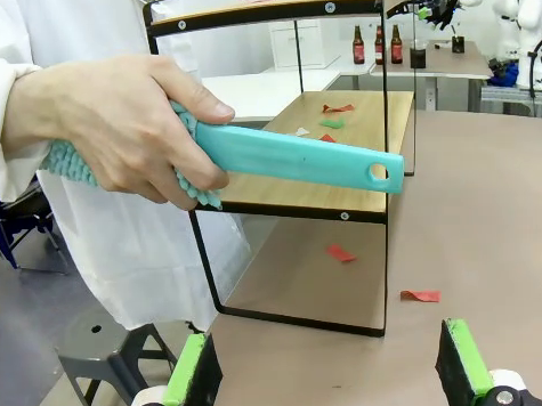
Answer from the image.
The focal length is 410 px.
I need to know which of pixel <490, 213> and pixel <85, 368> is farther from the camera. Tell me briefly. Pixel <85, 368> sits farther back.
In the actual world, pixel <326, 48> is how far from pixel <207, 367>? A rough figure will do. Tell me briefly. Somewhere around 216 cm.
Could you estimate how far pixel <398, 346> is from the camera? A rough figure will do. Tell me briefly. It's roughly 41 cm from the lens.
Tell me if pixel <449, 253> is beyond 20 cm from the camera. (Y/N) Y.
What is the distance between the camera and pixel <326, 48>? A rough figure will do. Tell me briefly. I'd say 208 cm.
